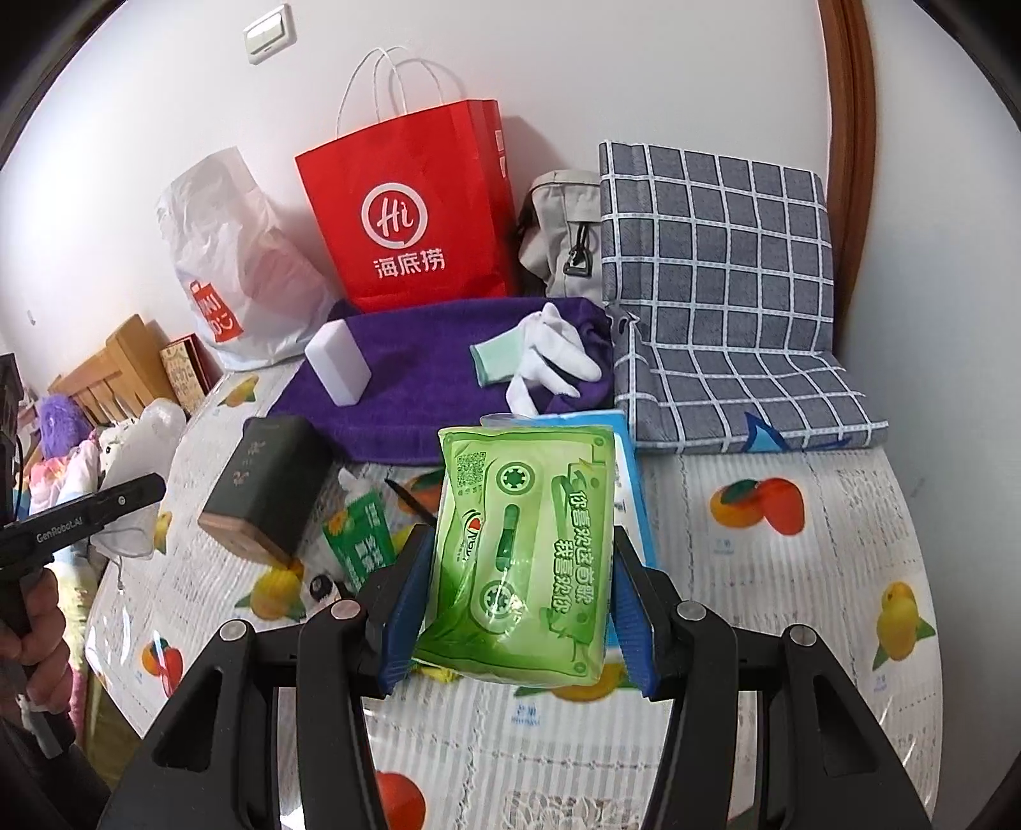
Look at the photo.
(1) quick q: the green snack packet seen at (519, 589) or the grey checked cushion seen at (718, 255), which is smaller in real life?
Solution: green snack packet
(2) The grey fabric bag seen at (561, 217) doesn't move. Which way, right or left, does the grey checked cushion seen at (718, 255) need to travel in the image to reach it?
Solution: left
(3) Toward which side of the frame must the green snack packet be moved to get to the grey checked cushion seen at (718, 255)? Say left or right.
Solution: right
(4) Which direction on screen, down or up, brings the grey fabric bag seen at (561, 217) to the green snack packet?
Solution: down
